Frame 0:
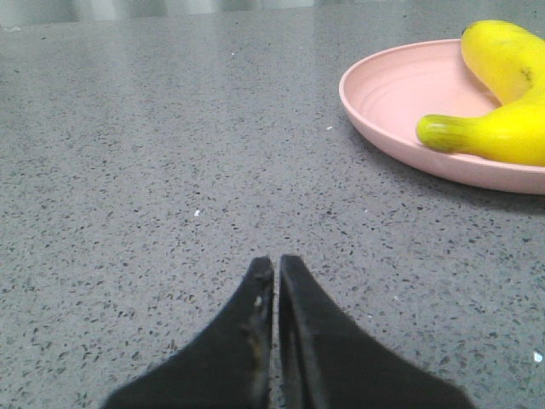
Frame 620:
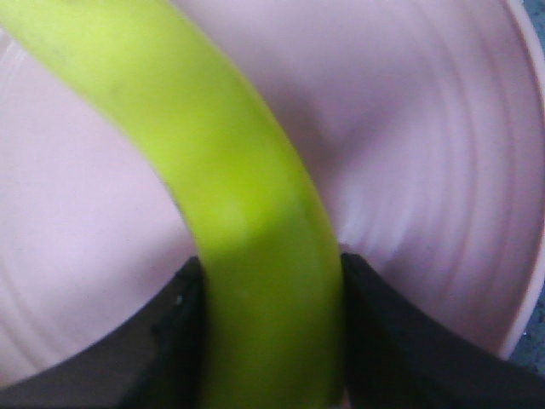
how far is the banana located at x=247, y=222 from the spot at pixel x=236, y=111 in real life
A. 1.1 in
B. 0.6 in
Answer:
A
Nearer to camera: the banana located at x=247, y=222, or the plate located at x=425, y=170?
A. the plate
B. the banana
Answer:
B
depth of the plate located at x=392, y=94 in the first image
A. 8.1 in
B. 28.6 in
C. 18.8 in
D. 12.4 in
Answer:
D
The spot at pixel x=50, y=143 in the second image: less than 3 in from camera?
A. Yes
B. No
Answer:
B
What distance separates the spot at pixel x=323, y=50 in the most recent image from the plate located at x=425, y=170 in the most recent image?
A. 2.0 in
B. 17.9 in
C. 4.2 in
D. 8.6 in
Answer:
A
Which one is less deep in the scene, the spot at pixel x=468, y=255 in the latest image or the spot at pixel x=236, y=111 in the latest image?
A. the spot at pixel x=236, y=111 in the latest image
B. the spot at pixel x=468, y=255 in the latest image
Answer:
A
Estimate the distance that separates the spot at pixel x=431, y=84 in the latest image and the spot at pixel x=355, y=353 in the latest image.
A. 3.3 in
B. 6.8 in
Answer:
A
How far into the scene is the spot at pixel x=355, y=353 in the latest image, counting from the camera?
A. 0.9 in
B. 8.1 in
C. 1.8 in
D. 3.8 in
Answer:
D
